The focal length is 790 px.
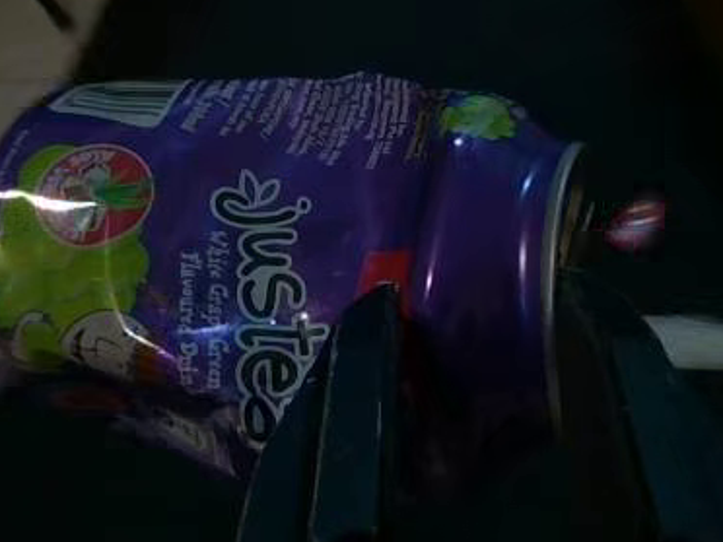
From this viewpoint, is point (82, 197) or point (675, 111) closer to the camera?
point (82, 197)

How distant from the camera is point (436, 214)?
0.109 metres

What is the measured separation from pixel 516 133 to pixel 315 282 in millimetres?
38

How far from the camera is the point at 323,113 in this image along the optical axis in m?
0.129

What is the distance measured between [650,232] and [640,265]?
3.9cm

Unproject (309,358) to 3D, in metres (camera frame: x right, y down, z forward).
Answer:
(-0.007, 0.012, 0.110)

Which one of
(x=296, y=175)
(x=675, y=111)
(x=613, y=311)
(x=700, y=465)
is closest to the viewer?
(x=700, y=465)

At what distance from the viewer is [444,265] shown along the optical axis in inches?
4.19

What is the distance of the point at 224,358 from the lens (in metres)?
0.113

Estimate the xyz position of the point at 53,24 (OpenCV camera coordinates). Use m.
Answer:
(-0.460, -0.370, 1.187)

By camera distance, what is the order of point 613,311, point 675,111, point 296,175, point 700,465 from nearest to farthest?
point 700,465, point 613,311, point 296,175, point 675,111

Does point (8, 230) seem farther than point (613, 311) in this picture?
Yes

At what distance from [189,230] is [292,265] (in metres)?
0.016

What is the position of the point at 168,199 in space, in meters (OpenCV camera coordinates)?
(-0.029, -0.011, 0.120)

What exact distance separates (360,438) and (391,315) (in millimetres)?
21

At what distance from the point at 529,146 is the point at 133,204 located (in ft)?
0.196

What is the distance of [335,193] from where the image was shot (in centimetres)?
11.8

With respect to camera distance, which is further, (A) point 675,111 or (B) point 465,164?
(A) point 675,111

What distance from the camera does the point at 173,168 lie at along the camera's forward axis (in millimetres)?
122

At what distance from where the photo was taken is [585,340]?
3.60 inches

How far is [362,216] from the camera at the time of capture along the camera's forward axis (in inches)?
4.54

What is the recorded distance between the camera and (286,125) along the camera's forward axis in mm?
127
